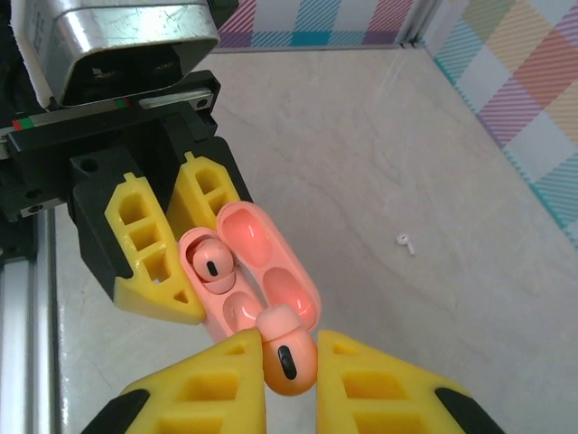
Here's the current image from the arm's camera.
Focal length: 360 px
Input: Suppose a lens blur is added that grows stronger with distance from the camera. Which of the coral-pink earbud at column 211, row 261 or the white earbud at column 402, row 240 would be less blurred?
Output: the coral-pink earbud
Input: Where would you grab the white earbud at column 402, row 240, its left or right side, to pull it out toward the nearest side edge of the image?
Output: right
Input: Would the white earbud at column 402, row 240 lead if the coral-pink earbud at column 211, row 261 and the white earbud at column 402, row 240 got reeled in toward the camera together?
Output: no
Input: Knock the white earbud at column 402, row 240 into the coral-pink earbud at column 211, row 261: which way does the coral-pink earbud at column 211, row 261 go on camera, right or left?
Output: left
